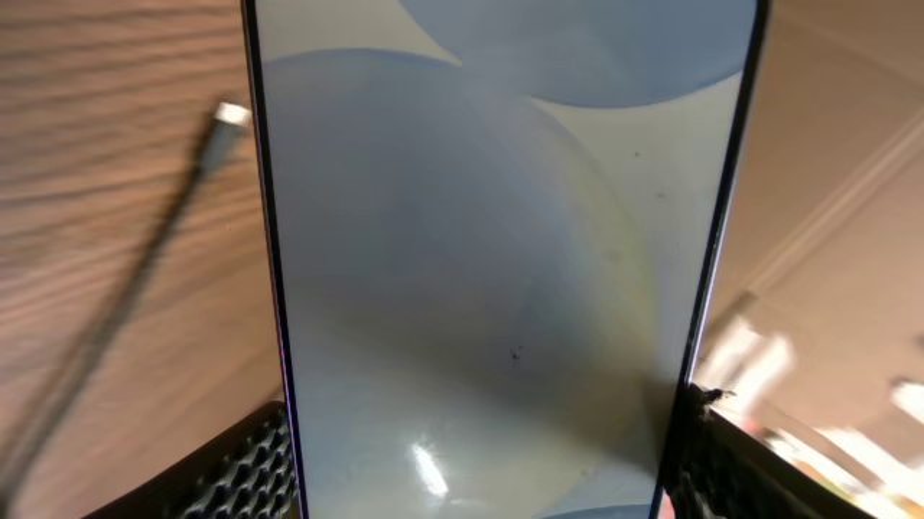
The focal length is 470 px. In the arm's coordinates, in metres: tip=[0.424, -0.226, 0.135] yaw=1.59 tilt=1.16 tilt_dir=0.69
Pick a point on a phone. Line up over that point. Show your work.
Phone: at (498, 137)
Spot straight below the gripper: (458, 426)
Offset right in the picture ~ 0.036 m
Offset up in the picture ~ 0.043 m
Picture right, in the arm's axes = (cos(yaw), sin(yaw)) = (cos(1.59), sin(1.59)) = (-0.019, 1.000)
Picture up, in the arm's axes = (-sin(yaw), cos(yaw)) = (-1.000, -0.019)
Move = offset right * picture right + offset up * picture up = 0.036 * (-0.019, 1.000) + 0.043 * (-1.000, -0.019) = (-0.044, 0.035) m
New position = tip + move = (0.424, -0.226) + (-0.044, 0.035) = (0.380, -0.191) m
Distance to move = sqrt((-0.044)**2 + 0.035**2) = 0.056 m
Lined up to begin with (within 0.02 m)? 0.056 >= 0.02, so no
